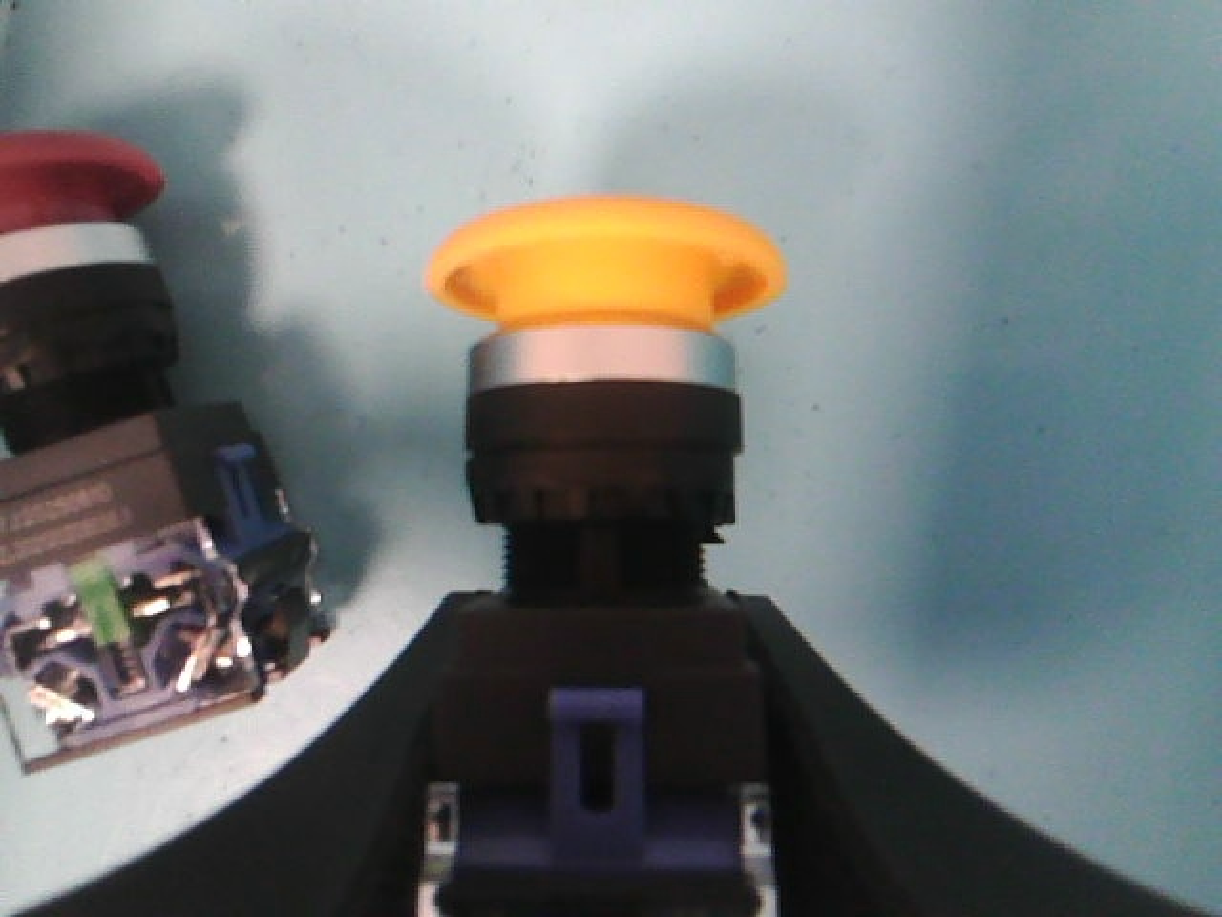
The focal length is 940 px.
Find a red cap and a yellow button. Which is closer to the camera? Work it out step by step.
Red cap: at (62, 176), depth: about 13.0 cm
Yellow button: at (569, 258), depth: about 10.1 cm
Depths: 10.1 < 13.0
Answer: yellow button
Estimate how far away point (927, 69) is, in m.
0.16
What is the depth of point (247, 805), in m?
0.07
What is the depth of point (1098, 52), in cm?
16.0
